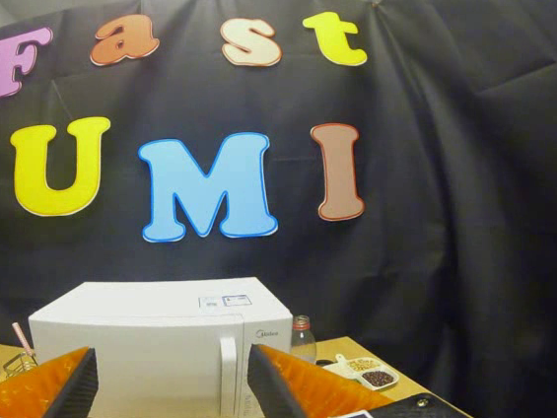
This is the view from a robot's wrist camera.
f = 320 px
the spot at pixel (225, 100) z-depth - 33.1 inches
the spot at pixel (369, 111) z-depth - 36.3 inches
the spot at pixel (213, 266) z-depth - 31.2 inches
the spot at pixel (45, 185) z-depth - 28.0 inches
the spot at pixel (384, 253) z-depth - 34.6 inches
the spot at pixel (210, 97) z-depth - 32.9 inches
